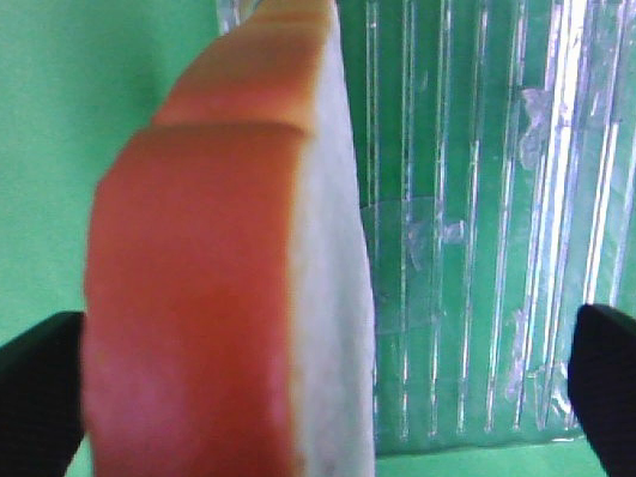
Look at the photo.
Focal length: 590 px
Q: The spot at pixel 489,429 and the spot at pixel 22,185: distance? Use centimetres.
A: Roughly 18.9 centimetres
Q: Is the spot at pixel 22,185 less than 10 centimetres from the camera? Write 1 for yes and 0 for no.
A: 0
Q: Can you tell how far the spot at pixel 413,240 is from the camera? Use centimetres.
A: Roughly 20.0 centimetres
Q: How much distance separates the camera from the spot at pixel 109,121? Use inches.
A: Roughly 7.0 inches
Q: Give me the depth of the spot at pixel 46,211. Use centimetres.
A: Roughly 18.9 centimetres
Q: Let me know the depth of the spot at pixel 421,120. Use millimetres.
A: Roughly 184 millimetres
